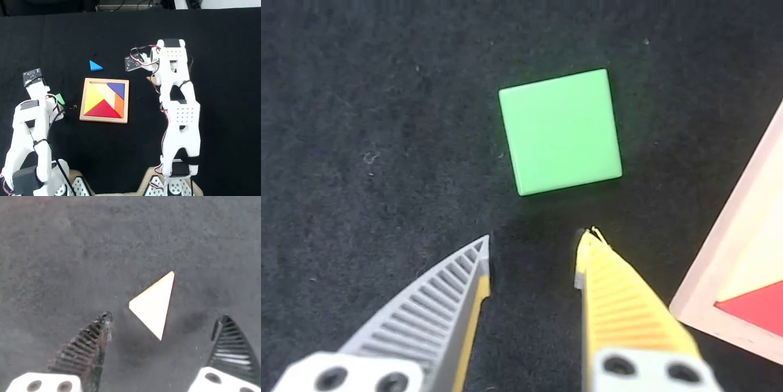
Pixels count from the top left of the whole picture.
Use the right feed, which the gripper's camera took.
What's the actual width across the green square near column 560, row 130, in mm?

Something like 35 millimetres.

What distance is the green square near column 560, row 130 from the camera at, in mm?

Estimated at 120 millimetres.

